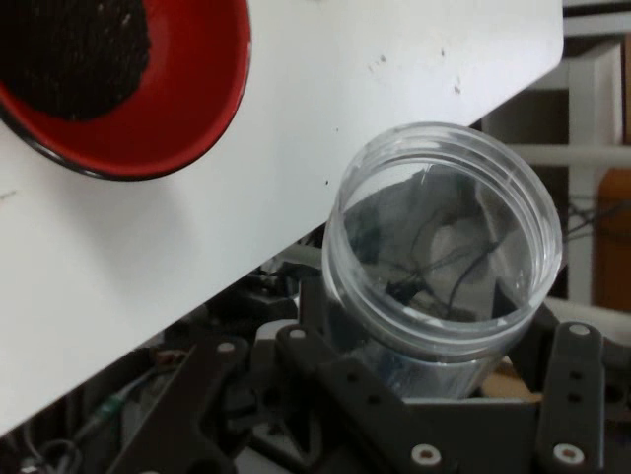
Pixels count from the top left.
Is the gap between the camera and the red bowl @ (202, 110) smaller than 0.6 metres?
Yes
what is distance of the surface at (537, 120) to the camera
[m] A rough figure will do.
1.39 metres
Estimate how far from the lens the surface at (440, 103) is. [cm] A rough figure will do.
61 centimetres
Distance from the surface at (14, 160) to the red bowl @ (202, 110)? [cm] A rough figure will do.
10 centimetres
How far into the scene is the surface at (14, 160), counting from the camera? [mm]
316 millimetres
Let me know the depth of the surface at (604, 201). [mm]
1218 millimetres
